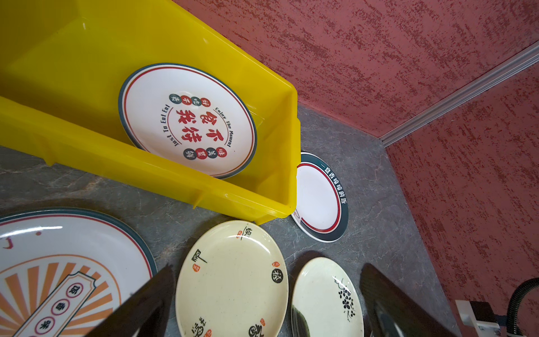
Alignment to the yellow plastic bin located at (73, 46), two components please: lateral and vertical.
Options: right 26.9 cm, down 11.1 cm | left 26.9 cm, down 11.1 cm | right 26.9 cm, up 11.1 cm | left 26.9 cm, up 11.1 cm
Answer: left 26.9 cm, up 11.1 cm
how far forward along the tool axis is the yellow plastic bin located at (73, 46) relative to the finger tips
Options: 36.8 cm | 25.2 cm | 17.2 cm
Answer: 25.2 cm
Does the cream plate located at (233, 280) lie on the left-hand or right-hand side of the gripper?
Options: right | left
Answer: left
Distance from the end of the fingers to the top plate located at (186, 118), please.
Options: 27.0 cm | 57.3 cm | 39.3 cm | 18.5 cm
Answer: 27.0 cm
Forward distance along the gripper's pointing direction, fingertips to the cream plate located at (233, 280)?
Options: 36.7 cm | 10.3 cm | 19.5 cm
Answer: 10.3 cm
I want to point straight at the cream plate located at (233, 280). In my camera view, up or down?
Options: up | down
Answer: down
